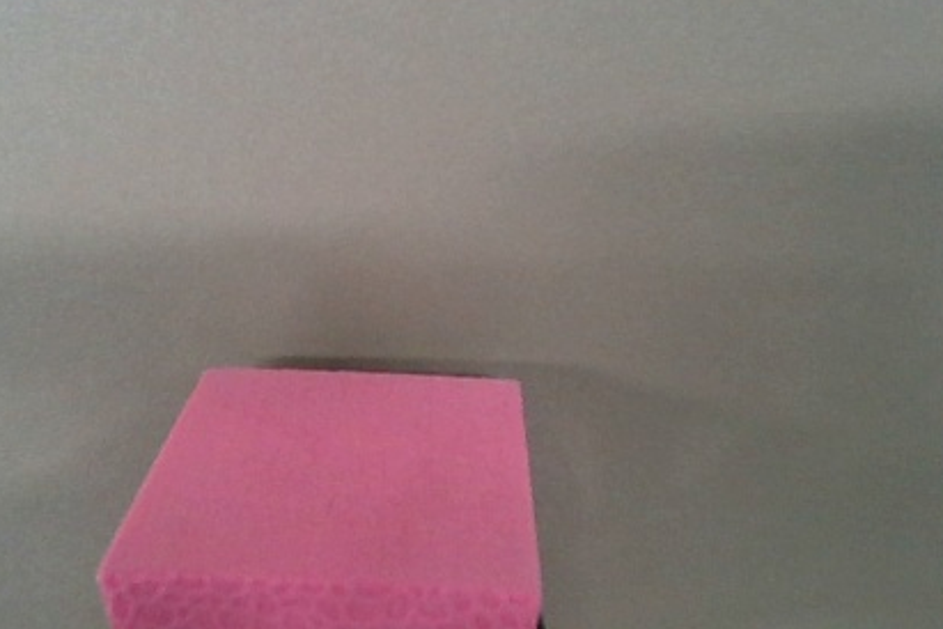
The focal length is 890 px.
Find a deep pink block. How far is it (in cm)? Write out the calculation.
Position in the image: (322, 588)
Edge pixels: (106, 610), (538, 610)
Size in the image = 538 − 106 = 432 px
Actual size ≈ 5.9 cm
Distance = focal length × actual size ÷ size in the image = 890 × 5.9 ÷ 432 = 12.2 cm
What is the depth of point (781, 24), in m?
0.157
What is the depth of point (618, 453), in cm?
18.3
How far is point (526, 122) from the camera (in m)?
0.163
